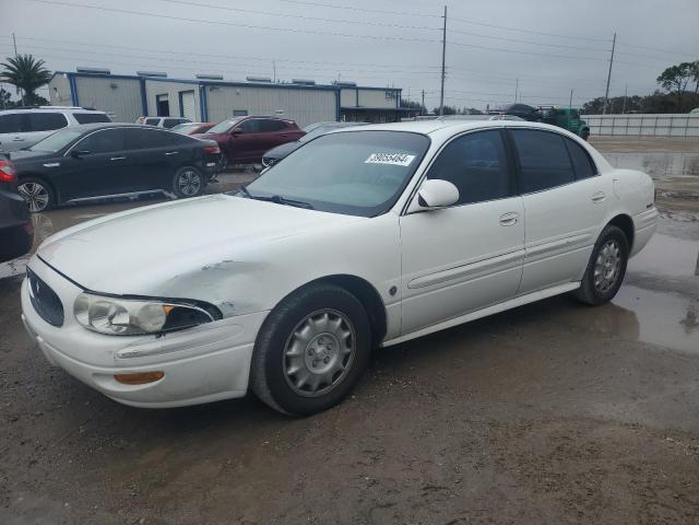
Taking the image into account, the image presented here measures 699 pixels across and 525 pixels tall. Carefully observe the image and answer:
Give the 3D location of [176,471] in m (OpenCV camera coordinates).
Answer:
(-0.81, 0.98, 2.74)

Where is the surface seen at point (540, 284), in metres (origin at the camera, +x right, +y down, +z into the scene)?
(1.43, 0.17, 4.37)

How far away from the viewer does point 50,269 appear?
3068mm

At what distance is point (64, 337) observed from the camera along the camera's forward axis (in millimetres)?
2768

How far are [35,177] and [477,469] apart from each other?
9435 millimetres

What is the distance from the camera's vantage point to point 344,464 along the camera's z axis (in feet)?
9.07

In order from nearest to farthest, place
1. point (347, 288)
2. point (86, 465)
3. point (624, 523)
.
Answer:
point (624, 523), point (86, 465), point (347, 288)

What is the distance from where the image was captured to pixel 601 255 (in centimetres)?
480

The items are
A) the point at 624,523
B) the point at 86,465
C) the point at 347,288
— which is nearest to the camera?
the point at 624,523

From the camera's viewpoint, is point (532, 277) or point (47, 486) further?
point (532, 277)

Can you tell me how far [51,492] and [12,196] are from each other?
356cm

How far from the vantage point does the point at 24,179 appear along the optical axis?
963 centimetres

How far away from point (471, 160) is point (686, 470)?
86.1 inches

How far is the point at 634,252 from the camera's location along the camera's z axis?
5141mm

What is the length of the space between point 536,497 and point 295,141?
16.0 m

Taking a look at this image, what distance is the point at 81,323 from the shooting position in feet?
8.95

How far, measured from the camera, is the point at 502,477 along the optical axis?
104 inches

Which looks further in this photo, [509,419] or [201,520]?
[509,419]

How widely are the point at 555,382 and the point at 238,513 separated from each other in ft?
7.01

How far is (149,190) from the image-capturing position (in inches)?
431

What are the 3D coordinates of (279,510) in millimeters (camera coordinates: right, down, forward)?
(-297, 1043, 2451)

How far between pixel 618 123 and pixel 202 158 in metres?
54.8

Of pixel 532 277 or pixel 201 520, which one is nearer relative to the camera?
pixel 201 520
